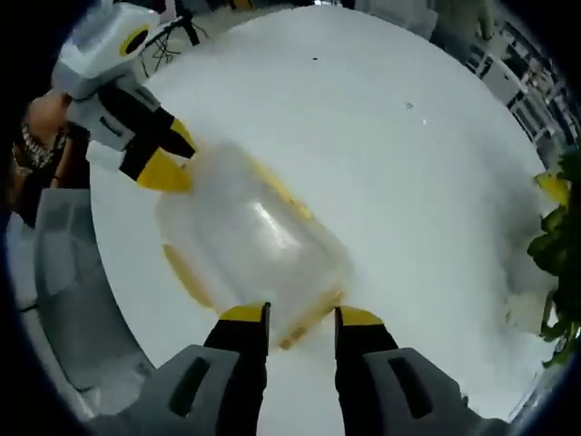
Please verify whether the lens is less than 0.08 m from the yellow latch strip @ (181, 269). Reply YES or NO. NO.
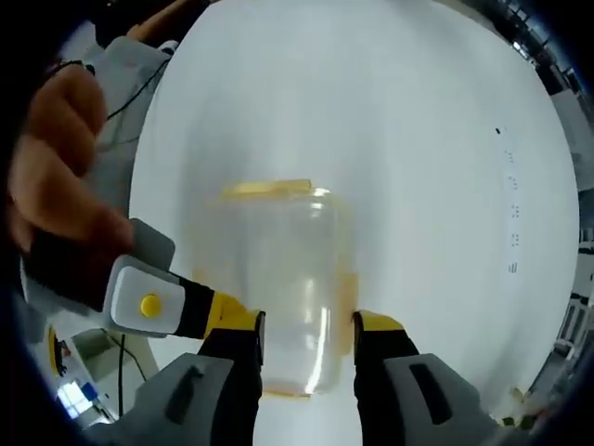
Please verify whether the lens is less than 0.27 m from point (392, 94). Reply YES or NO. YES.
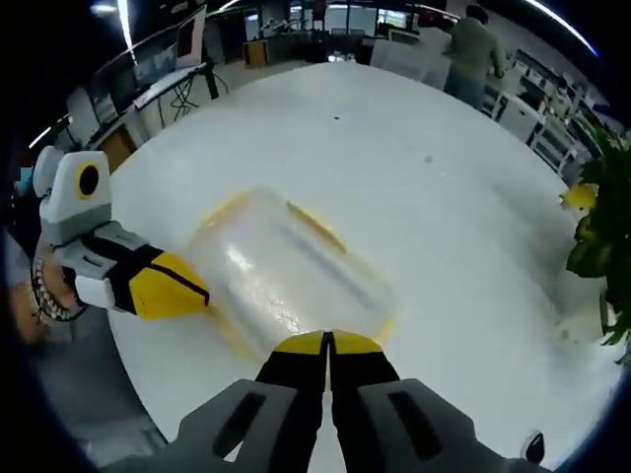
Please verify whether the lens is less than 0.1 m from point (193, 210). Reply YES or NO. NO.
